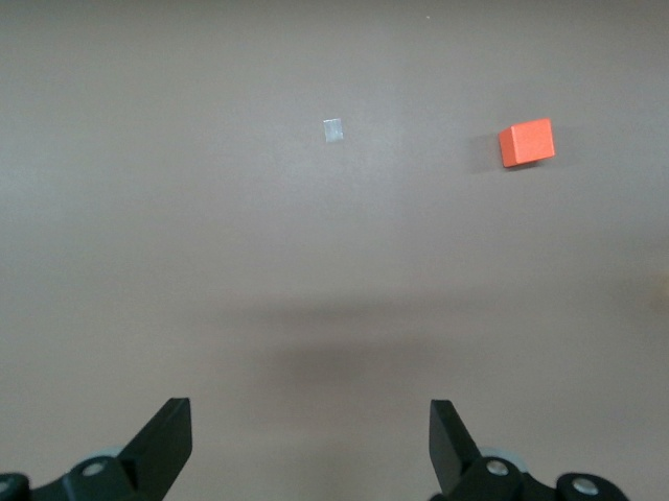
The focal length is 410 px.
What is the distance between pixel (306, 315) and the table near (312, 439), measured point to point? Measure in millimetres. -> approx. 195 mm
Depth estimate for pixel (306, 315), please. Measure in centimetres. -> approx. 59.4 cm
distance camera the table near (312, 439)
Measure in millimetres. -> approx. 615 mm
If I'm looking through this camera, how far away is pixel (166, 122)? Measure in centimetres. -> approx. 57.2 cm
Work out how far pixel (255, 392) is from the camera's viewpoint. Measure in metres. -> approx. 0.610 m
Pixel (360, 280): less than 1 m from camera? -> yes
